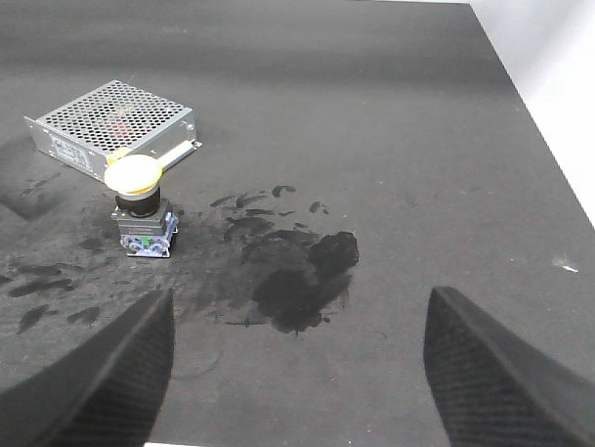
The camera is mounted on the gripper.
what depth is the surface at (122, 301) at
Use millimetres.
Somewhere near 351 mm.
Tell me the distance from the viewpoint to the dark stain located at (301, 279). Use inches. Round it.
The depth is 14 in.
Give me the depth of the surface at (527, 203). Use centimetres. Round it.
The camera is 43 cm from the surface at (527, 203).
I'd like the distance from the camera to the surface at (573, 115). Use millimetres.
Estimated at 453 mm.
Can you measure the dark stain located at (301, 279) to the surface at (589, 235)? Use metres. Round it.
Estimated: 0.24 m.
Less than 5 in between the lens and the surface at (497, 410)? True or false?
true
